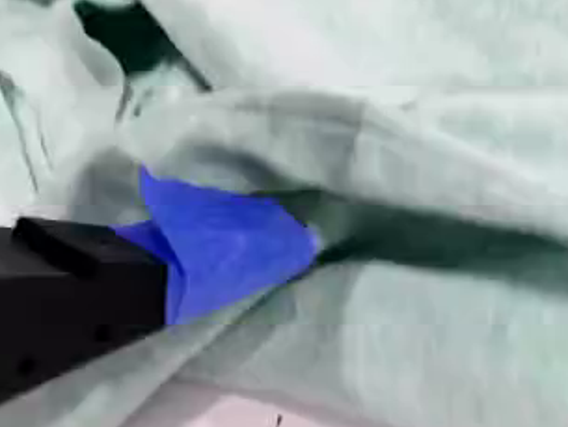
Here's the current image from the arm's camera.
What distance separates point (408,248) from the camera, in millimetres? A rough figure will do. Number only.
152
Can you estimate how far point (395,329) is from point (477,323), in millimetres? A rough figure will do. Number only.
16
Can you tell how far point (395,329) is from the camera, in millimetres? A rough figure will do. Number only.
146
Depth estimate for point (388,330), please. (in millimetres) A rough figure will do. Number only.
146
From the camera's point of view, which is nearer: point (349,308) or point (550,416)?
point (550,416)
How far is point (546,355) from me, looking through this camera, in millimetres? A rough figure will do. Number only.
129
